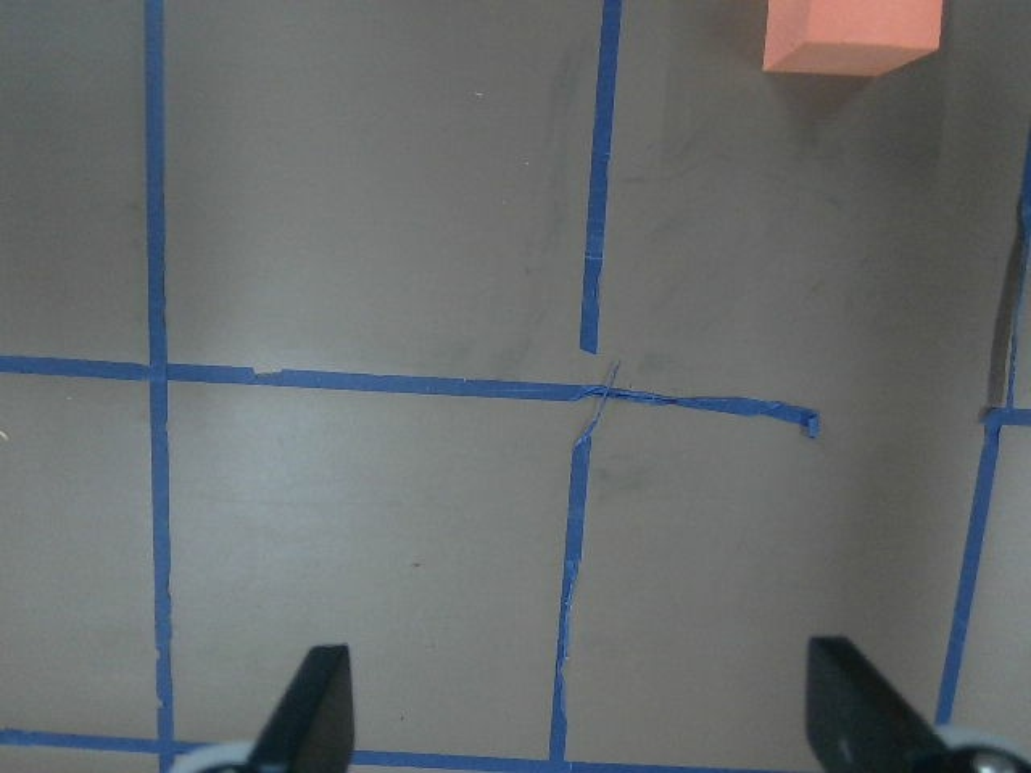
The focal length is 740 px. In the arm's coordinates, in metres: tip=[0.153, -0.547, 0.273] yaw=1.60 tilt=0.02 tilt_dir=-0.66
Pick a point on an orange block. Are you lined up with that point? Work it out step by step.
Orange block: at (814, 36)
Spot straight below the gripper: (546, 436)
Error right in the image ≈ 0.125 m
Error up in the image ≈ 0.197 m
Image right, in the arm's axes = (cos(yaw), sin(yaw)) = (cos(1.60), sin(1.60)) = (-0.029, 1.000)
Image up, in the arm's axes = (-sin(yaw), cos(yaw)) = (-1.000, -0.029)
Move = error right × image right + error up × image up = 0.125 × (-0.029, 1.000) + 0.197 × (-1.000, -0.029) = (-0.201, 0.119) m
New position = tip + move = (0.153, -0.547) + (-0.201, 0.119) = (-0.048, -0.428) m
Distance to move = √((-0.201)² + 0.119²) = 0.234 m
Lined up (within 0.02 m)? 0.234 ≥ 0.02, so no
